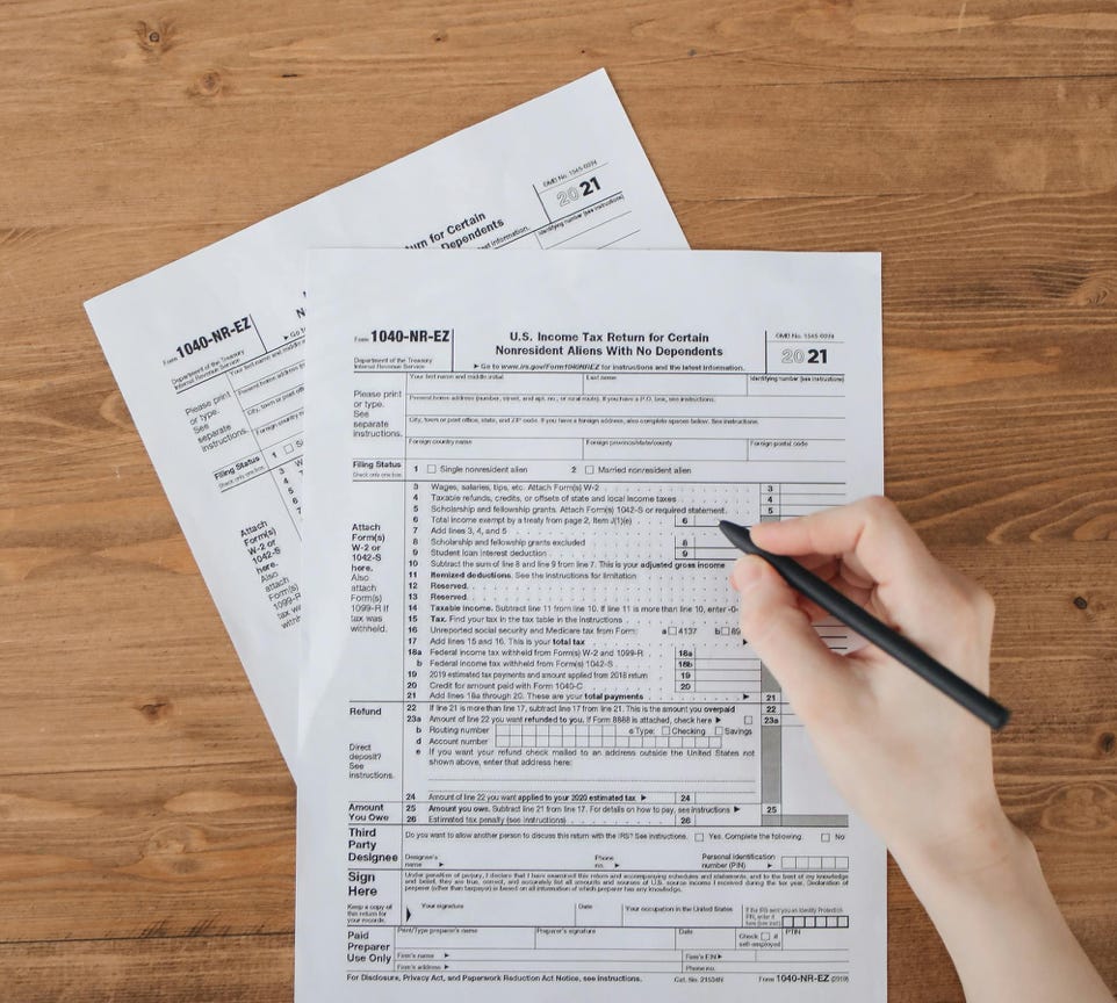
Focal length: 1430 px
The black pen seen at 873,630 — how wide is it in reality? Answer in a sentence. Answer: It measures about 0.8cm.
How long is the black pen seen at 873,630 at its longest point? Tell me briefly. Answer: Around 12.6cm, longest side.
